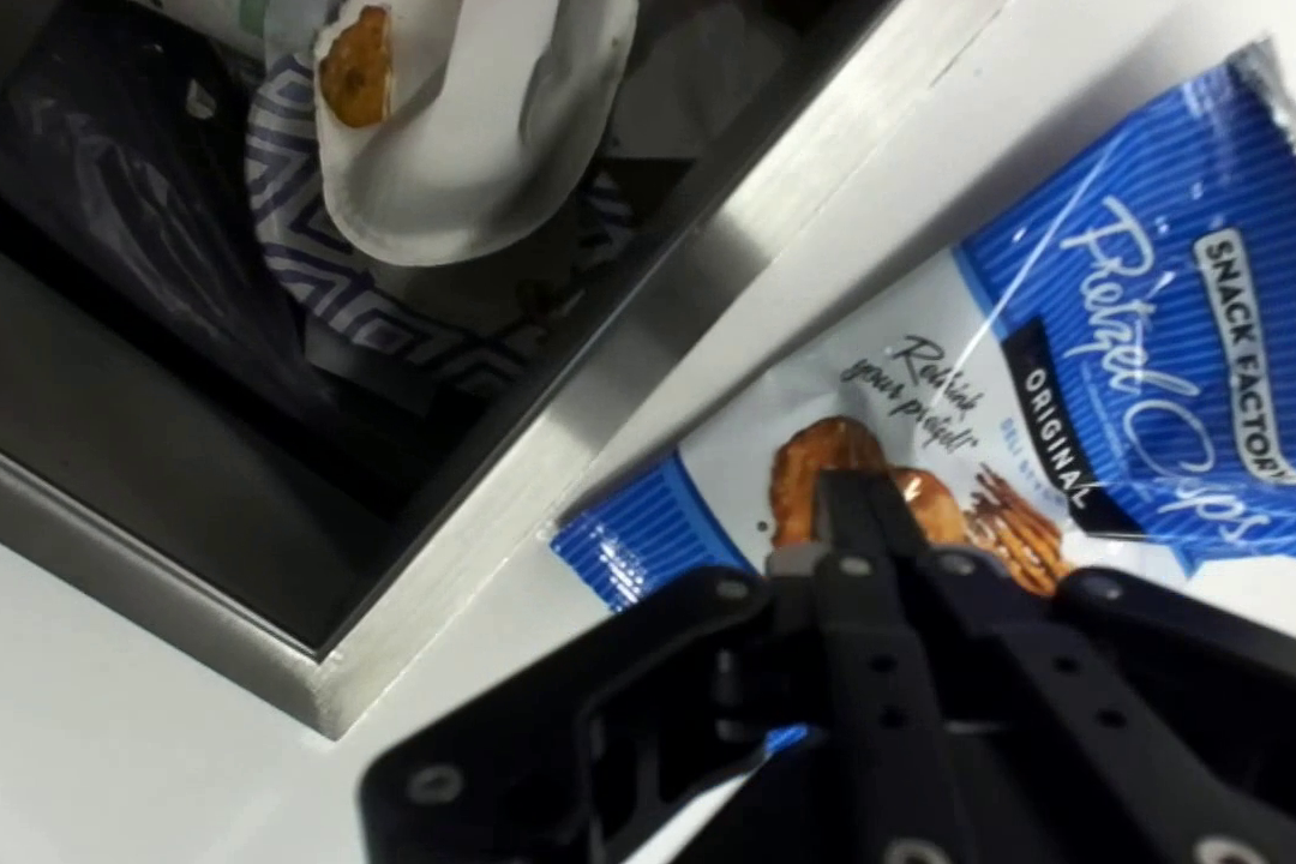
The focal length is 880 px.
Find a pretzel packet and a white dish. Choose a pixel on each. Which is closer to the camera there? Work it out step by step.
Pretzel packet: pixel (1135, 388), depth ≈ 18.5 cm
White dish: pixel (448, 178), depth ≈ 30.6 cm
Depths: 18.5 < 30.6
Closer: pretzel packet
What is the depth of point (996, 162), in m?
0.190
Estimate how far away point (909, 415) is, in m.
0.188
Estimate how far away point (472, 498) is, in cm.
20.3
